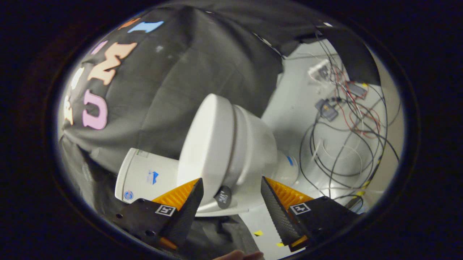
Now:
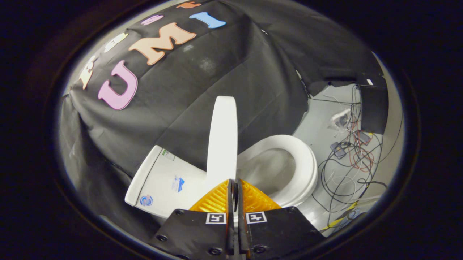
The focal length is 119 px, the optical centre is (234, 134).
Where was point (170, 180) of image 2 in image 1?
[145, 174]
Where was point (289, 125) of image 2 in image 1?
[263, 91]
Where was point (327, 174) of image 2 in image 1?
[317, 144]
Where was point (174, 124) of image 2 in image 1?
[146, 124]
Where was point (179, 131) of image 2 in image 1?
[151, 129]
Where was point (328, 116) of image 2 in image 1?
[306, 72]
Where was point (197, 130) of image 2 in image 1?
[166, 123]
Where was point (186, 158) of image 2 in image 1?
[168, 152]
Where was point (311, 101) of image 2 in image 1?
[286, 62]
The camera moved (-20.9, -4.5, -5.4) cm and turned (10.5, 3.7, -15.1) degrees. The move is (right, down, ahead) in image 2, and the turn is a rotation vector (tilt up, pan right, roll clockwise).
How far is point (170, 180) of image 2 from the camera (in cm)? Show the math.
In image 1: (145, 174)
Lens distortion: too large to triangulate
Depth by eye ≈ 36.5 cm
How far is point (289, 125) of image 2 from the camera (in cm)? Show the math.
In image 1: (263, 91)
Lens distortion: too large to triangulate
Depth by eye ≈ 82.8 cm
